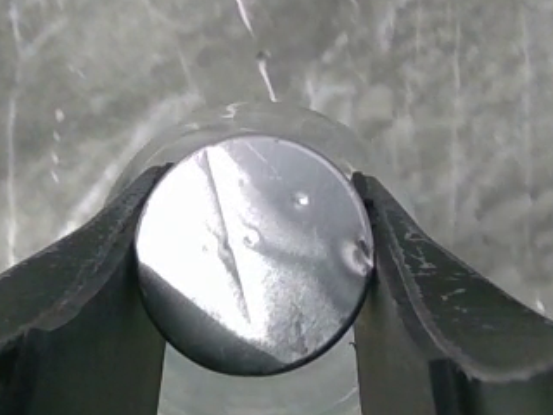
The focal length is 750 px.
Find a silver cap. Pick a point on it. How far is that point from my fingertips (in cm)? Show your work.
Where the fingertips would meet: at (269, 189), depth ≈ 14.9 cm
Silver cap: at (254, 239), depth ≈ 11.0 cm
Forward = object depth - fingertip depth = 11.0 - 14.9 = -3.9 cm
Right of the fingertips ≈ -0.1 cm
Down from the fingertips ≈ 0.3 cm
Total distance = √(forward² + right² + down²) = √((-3.9)² + (-0.1)² + 0.3²) = 3.9 cm
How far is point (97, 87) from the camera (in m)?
0.365
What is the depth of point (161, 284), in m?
0.109
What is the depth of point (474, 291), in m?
0.088
